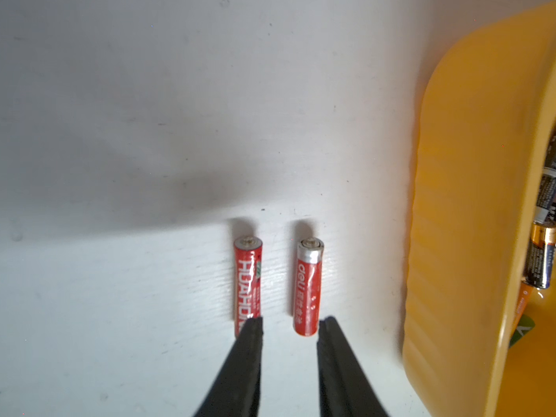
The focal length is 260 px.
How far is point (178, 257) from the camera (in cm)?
12.0
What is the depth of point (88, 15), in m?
0.09
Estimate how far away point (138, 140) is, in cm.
10.5
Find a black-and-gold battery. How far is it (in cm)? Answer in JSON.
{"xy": [544, 237], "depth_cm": 18.6}
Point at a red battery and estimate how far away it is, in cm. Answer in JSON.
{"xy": [310, 247], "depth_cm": 12.9}
